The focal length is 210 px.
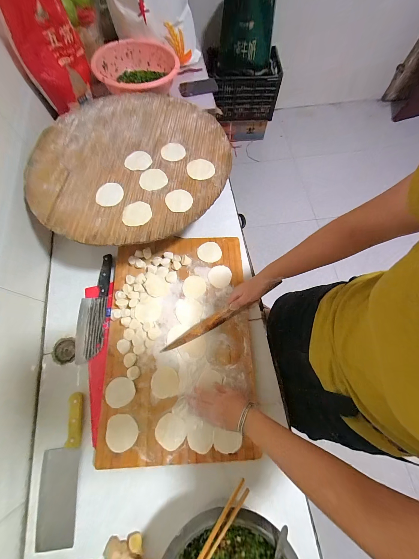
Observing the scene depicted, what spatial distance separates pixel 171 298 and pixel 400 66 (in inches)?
103.21

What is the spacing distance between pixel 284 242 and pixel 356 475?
138.4cm

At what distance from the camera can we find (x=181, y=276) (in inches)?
24.61

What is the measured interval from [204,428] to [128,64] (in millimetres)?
1338

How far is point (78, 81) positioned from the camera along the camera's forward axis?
0.736 meters

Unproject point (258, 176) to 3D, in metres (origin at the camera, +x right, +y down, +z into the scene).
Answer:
(0.399, -0.835, 1.743)

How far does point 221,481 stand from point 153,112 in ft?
3.304

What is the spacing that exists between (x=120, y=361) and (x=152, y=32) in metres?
1.177

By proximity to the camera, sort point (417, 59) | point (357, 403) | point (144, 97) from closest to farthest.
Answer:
point (357, 403) < point (144, 97) < point (417, 59)

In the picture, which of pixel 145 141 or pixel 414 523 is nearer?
pixel 414 523

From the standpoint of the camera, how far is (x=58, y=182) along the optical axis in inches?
22.02

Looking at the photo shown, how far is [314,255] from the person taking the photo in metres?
0.435

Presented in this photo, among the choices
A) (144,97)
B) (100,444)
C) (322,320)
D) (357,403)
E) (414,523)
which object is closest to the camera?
(414,523)

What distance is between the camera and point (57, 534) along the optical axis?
0.452 meters

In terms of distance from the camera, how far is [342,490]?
27.1 cm

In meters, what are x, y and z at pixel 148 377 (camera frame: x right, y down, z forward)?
(-0.150, 0.242, 0.532)

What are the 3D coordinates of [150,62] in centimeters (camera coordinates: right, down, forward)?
(-23.8, -87.1, 86.1)

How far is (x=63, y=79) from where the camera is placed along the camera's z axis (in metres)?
0.708

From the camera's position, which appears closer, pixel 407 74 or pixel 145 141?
pixel 145 141

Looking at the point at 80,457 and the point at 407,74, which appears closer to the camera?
the point at 80,457

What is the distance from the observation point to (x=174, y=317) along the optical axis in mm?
586

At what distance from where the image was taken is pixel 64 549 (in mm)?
446

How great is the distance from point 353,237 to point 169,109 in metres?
0.645
